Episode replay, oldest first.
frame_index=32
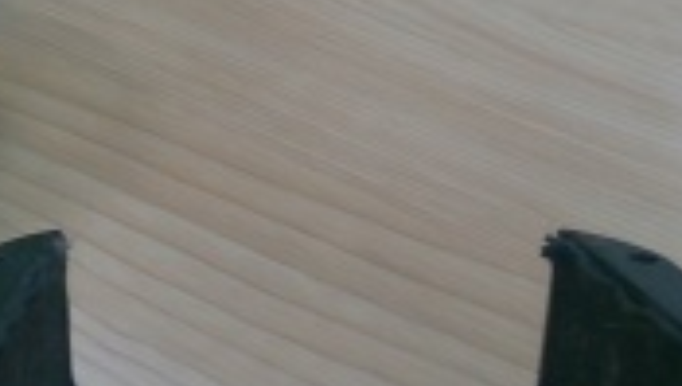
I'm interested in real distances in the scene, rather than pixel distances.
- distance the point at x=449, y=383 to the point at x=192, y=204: 7.6 cm
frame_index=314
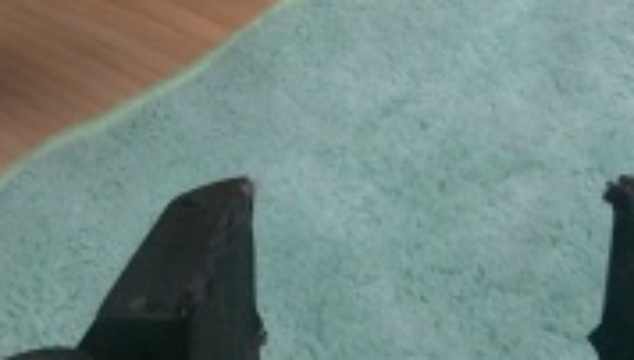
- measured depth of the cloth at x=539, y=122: 21.5 cm
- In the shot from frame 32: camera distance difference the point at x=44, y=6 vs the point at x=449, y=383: 9.6 cm
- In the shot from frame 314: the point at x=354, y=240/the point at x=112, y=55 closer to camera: The point at x=354, y=240
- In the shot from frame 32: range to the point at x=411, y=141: 22.6 cm
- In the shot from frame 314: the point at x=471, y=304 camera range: 17.9 cm
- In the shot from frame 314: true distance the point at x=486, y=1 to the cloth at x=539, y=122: 6.2 cm
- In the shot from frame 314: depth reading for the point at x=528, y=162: 20.6 cm
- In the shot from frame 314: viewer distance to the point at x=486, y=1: 25.9 cm
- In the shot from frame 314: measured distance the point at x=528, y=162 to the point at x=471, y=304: 4.8 cm
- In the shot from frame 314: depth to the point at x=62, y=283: 19.9 cm
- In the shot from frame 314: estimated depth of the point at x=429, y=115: 22.3 cm
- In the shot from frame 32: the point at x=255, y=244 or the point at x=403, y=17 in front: The point at x=255, y=244
